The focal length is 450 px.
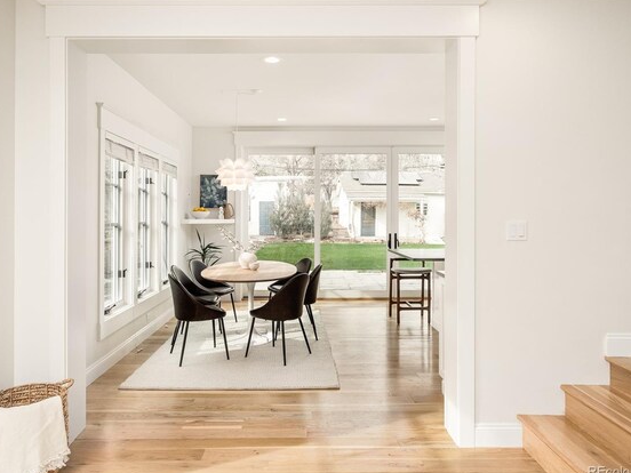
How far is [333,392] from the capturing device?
10.5 ft

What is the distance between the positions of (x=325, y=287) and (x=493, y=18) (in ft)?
16.2

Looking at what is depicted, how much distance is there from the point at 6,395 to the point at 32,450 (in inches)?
15.9

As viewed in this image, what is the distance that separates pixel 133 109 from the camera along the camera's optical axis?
13.9 feet

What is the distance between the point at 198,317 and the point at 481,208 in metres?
2.35

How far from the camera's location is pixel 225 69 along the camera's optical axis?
406cm

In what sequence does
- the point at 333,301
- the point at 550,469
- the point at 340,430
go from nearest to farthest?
the point at 550,469, the point at 340,430, the point at 333,301

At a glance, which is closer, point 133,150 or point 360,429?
point 360,429

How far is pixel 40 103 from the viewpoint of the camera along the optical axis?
2321 mm

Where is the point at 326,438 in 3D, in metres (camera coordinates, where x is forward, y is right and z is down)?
(2.54, 0.06, 1.14)

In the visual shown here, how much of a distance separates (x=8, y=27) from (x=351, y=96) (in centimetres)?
348

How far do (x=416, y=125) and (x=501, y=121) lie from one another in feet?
14.4

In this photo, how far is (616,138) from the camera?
8.11ft

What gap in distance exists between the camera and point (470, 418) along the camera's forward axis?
8.04ft

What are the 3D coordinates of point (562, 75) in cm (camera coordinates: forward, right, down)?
(247, 133, -86)

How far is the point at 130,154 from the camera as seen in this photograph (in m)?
4.19

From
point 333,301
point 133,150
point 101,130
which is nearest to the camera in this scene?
point 101,130

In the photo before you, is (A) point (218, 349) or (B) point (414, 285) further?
(B) point (414, 285)

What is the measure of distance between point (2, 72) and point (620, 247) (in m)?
3.35

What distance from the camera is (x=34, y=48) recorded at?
232 cm

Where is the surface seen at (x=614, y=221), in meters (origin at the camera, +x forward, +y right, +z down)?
(2.49, 1.61, -0.08)

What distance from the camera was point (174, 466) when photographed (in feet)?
7.28
